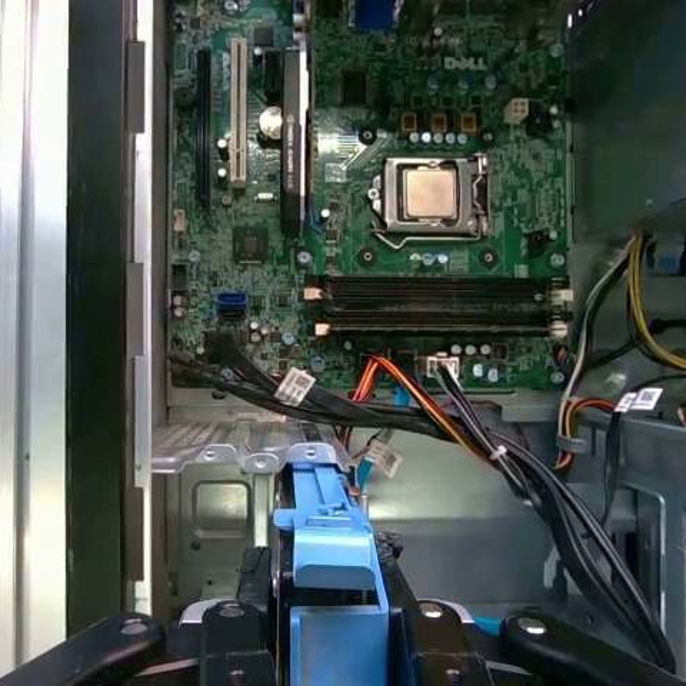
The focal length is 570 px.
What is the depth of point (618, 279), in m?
0.340
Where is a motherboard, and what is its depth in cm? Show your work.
Pixel: (369, 153)
Opposite edges: (172, 195), (566, 195)
Apparent span = 566 - 172 = 394 px
Actual span ≈ 24.4 cm
Distance from the camera = focal length · actual span / apparent span = 570 · 24.4 / 394 = 35.3 cm
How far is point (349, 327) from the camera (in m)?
0.329
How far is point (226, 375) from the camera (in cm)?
30.3
